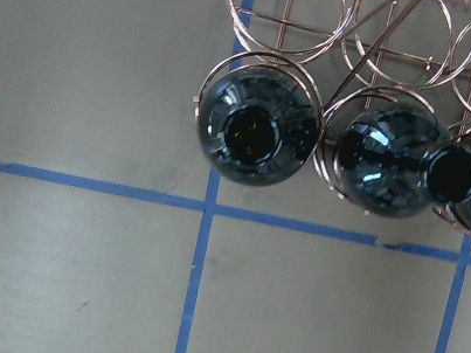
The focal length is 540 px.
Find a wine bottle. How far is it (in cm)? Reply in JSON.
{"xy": [257, 117], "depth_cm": 22.2}
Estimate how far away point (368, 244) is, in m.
0.494
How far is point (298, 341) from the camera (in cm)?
50.4
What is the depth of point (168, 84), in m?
0.467
